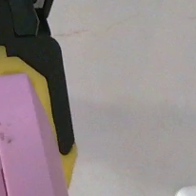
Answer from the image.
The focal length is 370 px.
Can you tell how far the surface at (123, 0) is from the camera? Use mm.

618 mm

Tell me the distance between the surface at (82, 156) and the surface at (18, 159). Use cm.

37 cm

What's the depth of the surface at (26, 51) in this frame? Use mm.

121 mm

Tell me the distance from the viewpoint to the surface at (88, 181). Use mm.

416 mm

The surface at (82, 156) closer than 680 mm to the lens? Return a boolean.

true

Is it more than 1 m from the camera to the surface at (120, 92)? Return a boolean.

false

